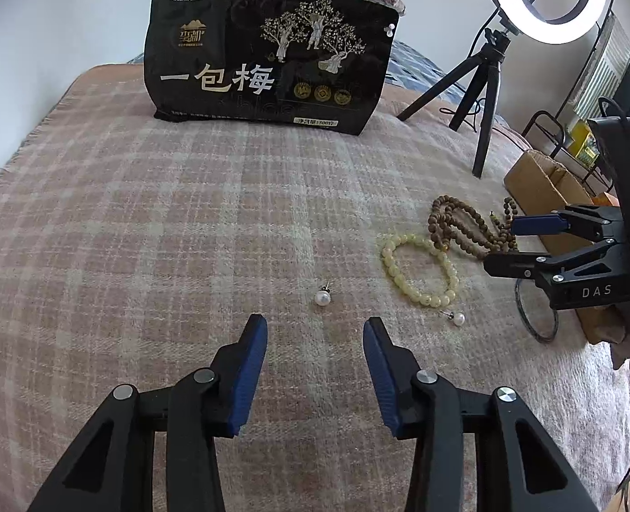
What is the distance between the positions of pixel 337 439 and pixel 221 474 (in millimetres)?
59

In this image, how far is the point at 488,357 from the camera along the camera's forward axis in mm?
158

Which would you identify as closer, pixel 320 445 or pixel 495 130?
pixel 320 445

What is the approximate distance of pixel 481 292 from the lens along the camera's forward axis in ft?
0.622

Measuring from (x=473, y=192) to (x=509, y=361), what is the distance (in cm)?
19.1

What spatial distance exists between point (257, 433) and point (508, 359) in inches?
6.96

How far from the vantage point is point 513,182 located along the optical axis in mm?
295

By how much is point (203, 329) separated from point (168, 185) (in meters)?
0.115

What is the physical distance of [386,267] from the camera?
7.24 inches

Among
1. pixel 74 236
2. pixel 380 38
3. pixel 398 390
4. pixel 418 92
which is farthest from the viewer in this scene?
pixel 418 92

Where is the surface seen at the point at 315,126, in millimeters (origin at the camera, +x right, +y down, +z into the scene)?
(1, -136, 272)

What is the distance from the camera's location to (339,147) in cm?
25.7

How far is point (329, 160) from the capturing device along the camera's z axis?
0.787 ft

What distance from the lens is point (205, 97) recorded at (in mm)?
223

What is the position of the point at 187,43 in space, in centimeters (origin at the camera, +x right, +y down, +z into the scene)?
(-11.6, -19.4, 17.9)

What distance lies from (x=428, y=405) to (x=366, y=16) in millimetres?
287

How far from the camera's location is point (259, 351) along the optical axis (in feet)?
0.335

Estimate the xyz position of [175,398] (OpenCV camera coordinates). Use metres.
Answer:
(-0.039, 0.040, 0.063)

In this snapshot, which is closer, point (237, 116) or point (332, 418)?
point (332, 418)

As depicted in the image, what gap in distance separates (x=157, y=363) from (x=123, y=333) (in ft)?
0.087

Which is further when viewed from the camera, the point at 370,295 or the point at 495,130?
the point at 495,130

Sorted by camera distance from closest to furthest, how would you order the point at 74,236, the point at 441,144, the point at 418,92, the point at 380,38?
the point at 74,236 → the point at 380,38 → the point at 441,144 → the point at 418,92

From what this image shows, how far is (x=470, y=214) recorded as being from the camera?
239 millimetres
